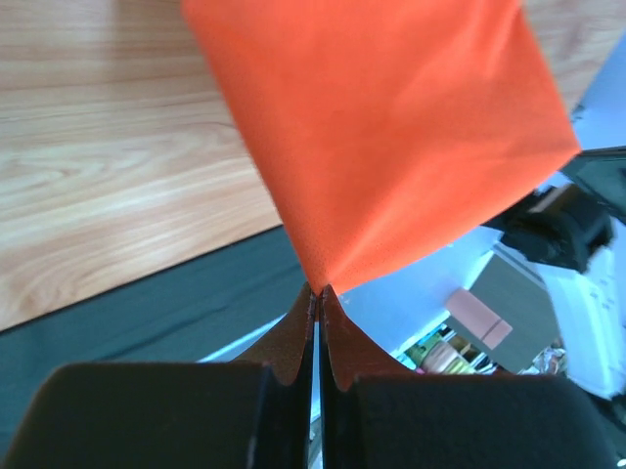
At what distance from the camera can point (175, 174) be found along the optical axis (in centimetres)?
19.7

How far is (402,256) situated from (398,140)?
0.065 meters

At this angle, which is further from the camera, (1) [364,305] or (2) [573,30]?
(1) [364,305]

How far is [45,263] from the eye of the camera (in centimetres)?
18.0

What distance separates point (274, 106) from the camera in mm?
165

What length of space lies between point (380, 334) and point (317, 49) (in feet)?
1.895

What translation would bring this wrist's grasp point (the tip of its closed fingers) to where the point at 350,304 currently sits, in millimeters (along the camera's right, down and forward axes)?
(40, 64, 334)

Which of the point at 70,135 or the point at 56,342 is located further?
the point at 56,342

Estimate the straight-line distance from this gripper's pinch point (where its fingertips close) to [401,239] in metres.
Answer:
0.054

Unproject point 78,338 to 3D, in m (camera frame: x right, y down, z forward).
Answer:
(-0.141, 0.059, 0.221)

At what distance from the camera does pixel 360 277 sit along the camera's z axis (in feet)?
0.529

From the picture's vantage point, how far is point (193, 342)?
11.64 inches

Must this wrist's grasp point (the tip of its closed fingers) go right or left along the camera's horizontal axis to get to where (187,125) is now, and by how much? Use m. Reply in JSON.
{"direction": "left", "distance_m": 0.063}

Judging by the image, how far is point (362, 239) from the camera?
0.535ft

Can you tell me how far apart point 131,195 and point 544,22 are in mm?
384

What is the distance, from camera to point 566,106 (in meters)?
0.548

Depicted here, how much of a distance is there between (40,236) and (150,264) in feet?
0.203

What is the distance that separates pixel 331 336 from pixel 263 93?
115 mm

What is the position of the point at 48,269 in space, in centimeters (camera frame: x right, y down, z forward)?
(-13.2, 1.6, 18.3)

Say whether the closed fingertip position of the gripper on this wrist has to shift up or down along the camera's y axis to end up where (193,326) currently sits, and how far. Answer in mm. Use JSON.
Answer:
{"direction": "down", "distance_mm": 46}

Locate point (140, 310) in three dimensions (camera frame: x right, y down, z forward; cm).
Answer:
(-11.3, 4.6, 24.0)

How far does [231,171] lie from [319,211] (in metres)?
0.085

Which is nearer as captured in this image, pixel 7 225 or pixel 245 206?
pixel 7 225

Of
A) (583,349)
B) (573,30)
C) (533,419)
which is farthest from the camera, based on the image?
(583,349)

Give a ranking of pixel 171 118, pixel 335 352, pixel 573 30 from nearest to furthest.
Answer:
1. pixel 335 352
2. pixel 171 118
3. pixel 573 30

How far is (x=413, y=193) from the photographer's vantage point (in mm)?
193

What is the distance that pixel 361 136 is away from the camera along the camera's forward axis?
0.190 metres
